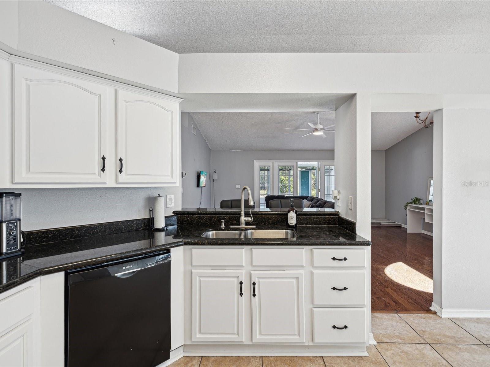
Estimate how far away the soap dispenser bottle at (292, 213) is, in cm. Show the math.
Opposite edges: (292, 199), (292, 227)
True span ≈ 27.1 cm
Span in the image = 227 - 199 = 28 px
Focal length ≈ 280 px
Depth = focal length · true span / span in the image = 280 · 27.1 / 28 = 271.0 cm
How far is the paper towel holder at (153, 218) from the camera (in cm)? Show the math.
Opposite edges: (149, 208), (167, 230)
True span ≈ 25.5 cm
Span in the image = √((167 - 149)² + (230 - 208)²) = 28 px
Depth = focal length · true span / span in the image = 280 · 25.5 / 28 = 255.0 cm
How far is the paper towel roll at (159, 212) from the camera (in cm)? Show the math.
Opposite edges: (159, 194), (159, 229)
True span ≈ 30.5 cm
Span in the image = 229 - 194 = 35 px
Depth = focal length · true span / span in the image = 280 · 30.5 / 35 = 244.0 cm
